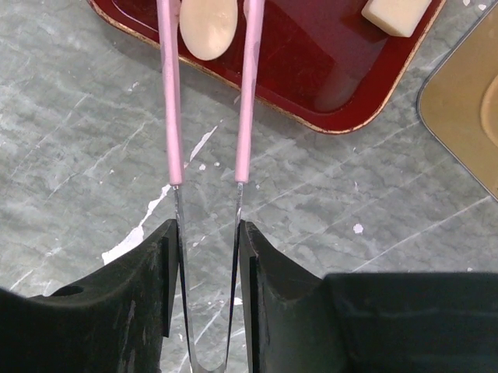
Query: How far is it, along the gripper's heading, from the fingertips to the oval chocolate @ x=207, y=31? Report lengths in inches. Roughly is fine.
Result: Something like 3 in.
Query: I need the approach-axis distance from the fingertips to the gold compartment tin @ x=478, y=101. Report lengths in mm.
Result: About 53 mm, forward only.
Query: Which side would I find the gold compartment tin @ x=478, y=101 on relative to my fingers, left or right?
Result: My answer: right.
